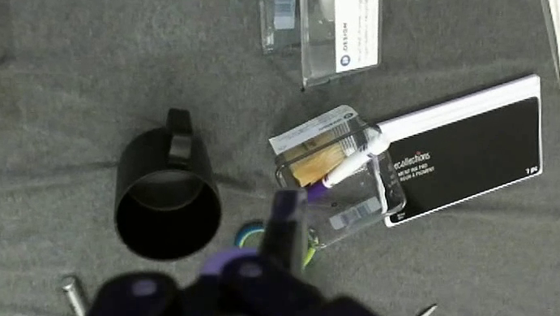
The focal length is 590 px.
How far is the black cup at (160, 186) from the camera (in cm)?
53.1
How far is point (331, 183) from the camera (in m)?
0.579
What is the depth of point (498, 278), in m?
0.783
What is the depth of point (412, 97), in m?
0.617
